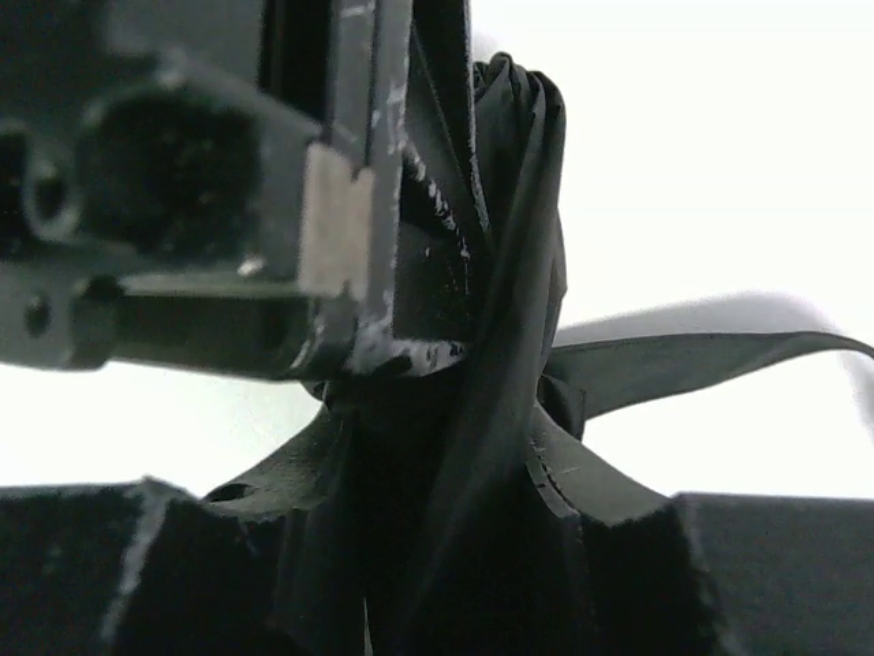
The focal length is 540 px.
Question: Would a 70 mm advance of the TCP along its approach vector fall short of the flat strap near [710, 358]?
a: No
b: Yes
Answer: a

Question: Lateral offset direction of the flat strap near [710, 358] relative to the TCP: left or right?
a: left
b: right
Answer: b

